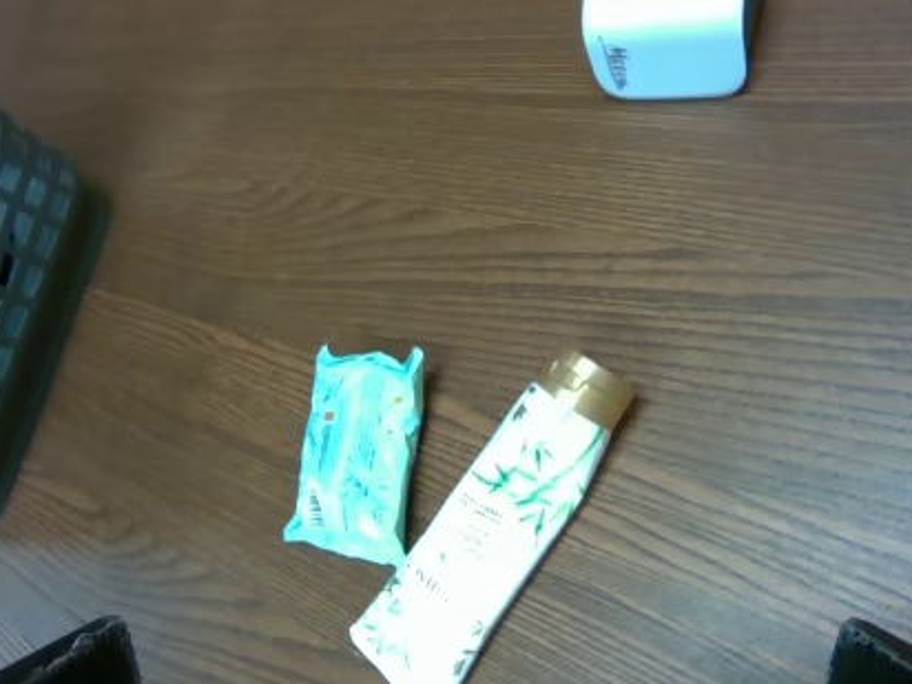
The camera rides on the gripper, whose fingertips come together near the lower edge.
Q1. What distance is the teal packet at x=364, y=421 from the robot's fingertips? Measure in cm.
A1. Approximately 34.4 cm.

Q2. Camera view: the gold cap at x=585, y=386 left or right of the gripper?
A2. Right.

Q3. How far away along the pointing direction is the gold cap at x=585, y=386 from the gripper fingertips? Measure in cm.
A3. Approximately 26.1 cm.

